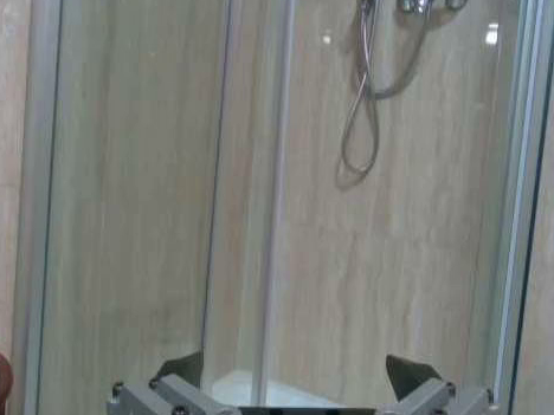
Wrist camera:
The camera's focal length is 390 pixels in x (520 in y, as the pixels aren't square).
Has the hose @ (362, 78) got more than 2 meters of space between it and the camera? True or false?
false
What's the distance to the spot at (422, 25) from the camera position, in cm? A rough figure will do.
Depth: 110 centimeters.
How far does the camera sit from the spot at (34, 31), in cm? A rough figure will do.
Roughly 68 centimeters from the viewpoint.
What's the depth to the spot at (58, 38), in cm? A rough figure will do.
Roughly 69 centimeters.
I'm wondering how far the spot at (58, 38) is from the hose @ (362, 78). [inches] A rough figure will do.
Looks like 36 inches.
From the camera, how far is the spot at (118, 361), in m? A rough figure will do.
Approximately 0.63 meters.
